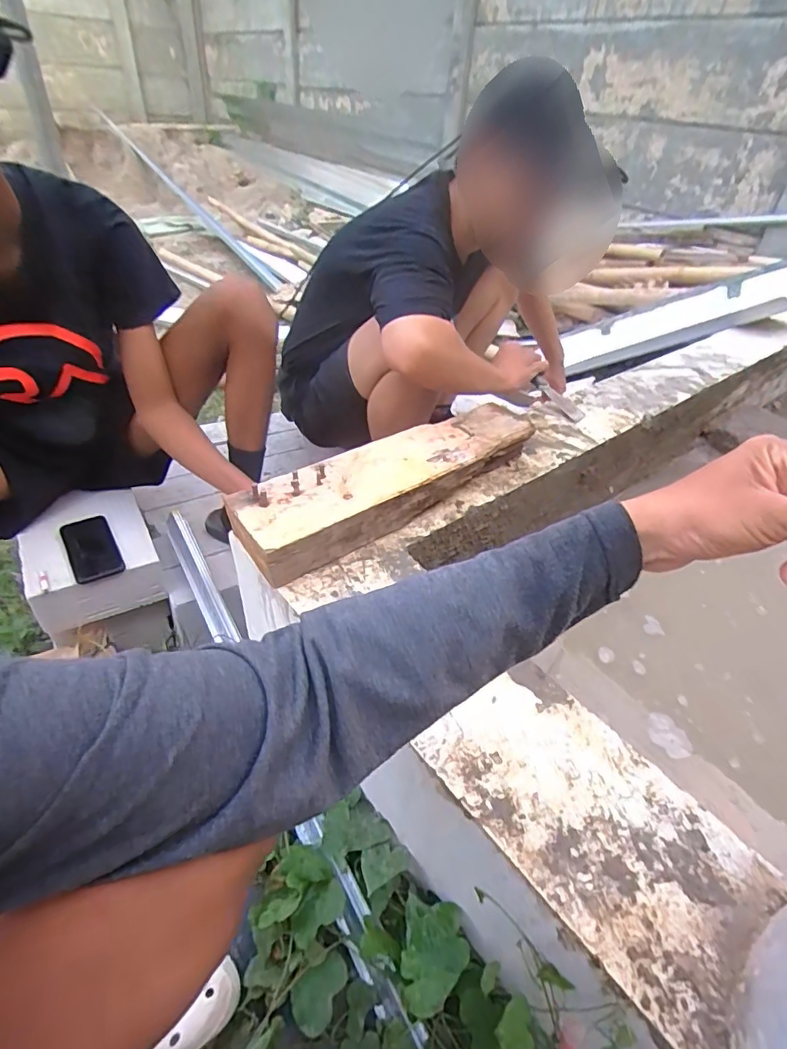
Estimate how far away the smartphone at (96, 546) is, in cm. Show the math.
Opposite edges: (81, 520), (101, 580)
Real size parallel to the image plane ≈ 11.2 cm
Apparent size = √((101 - 81)² + (580 - 520)²) = 63 px
Focal length ≈ 500 px
Depth = focal length × real size / apparent size = 500 × 11.2 / 63 = 88.9 cm
